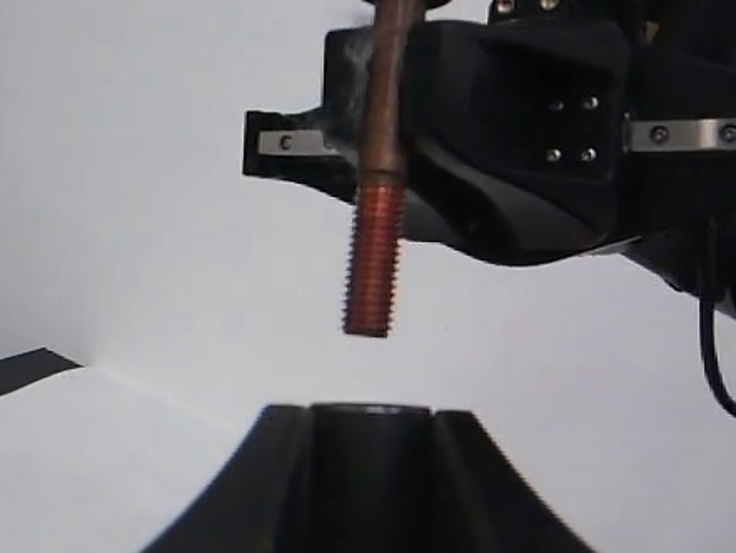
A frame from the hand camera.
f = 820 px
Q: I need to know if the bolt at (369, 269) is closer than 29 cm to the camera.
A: yes
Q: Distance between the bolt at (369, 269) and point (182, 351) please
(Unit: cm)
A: 72.1 cm or so.
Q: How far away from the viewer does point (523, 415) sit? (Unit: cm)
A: Estimated at 72.4 cm.
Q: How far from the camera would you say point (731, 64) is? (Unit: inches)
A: About 9.3 in from the camera.
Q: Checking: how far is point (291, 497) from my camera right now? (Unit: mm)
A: 97 mm from the camera.
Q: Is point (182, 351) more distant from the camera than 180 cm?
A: no
